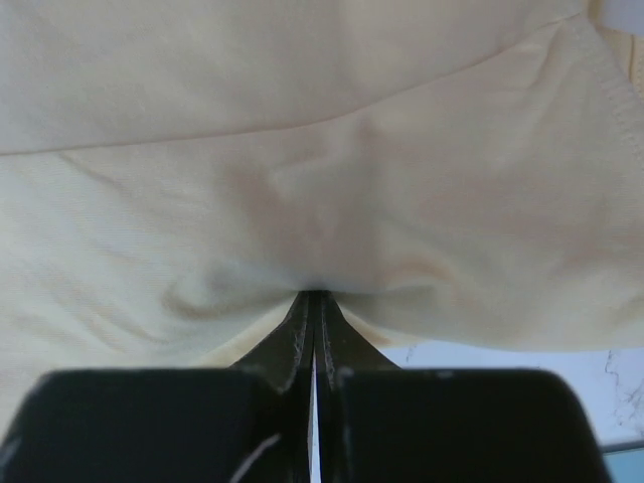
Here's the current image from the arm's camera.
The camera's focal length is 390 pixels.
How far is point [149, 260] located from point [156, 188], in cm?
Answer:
2.5 centimeters
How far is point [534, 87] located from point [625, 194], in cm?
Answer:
5.1 centimeters
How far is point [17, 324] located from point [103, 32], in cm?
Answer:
10.7 centimeters
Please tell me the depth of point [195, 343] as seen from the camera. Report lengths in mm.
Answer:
150 millimeters
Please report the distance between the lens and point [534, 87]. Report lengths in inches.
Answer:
5.0 inches
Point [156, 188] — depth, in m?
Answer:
0.130 meters
